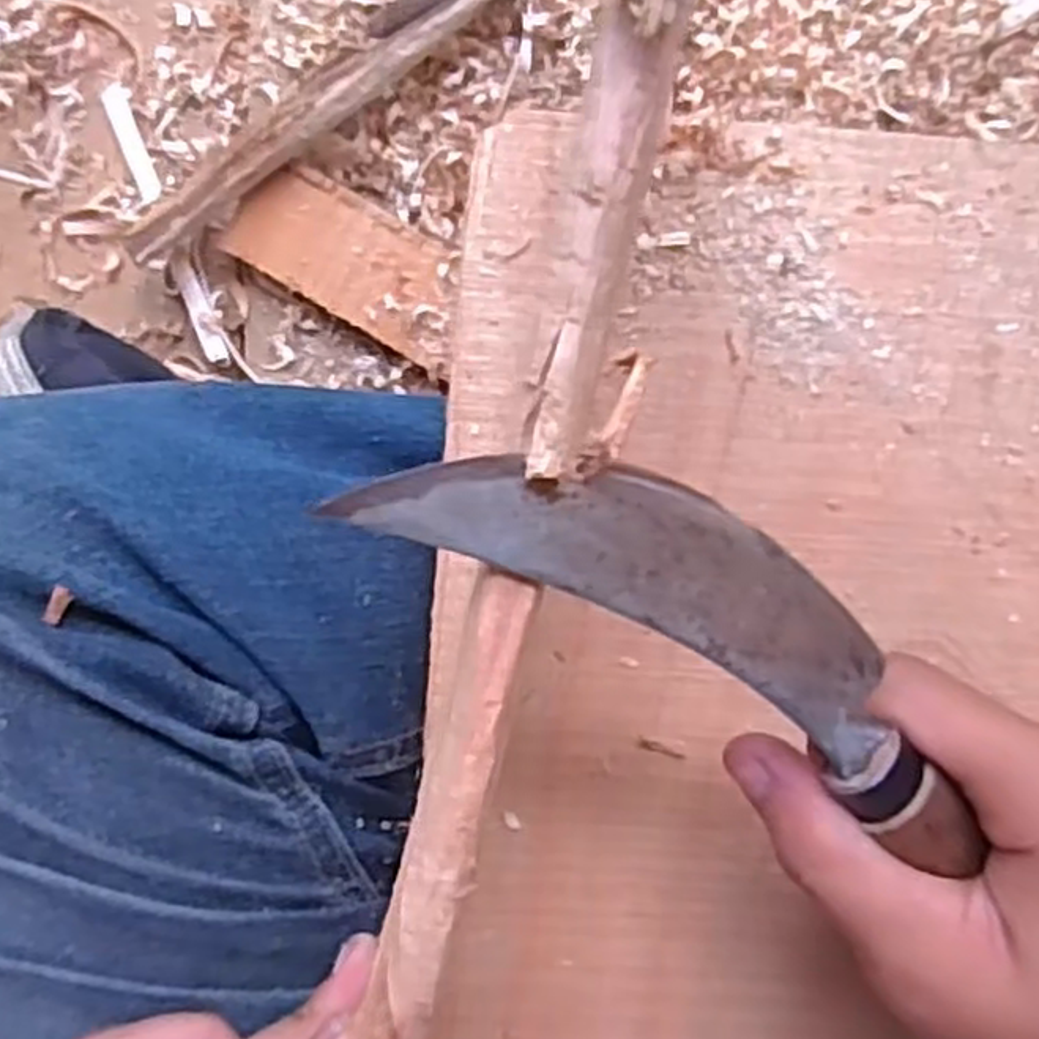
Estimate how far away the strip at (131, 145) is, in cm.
45.3
